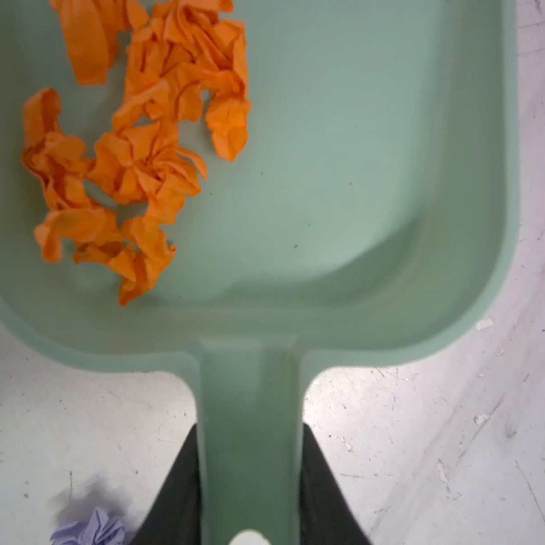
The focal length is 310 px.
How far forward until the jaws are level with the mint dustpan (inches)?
Around 1.4 inches.

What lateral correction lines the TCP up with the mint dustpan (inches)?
Right by 1.3 inches.

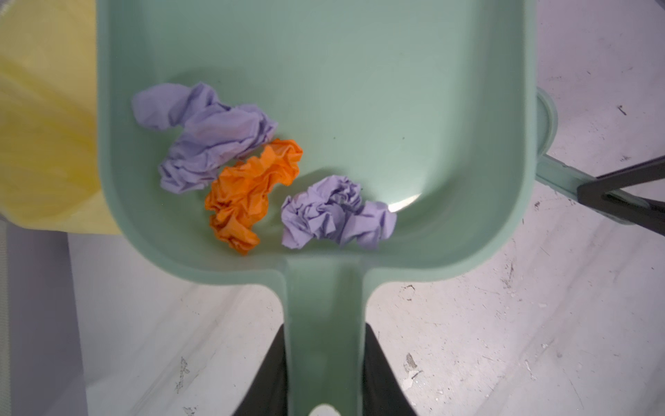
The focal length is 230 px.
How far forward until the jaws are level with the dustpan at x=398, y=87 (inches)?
Around 1.7 inches.

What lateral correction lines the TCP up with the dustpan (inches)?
Right by 1.2 inches.

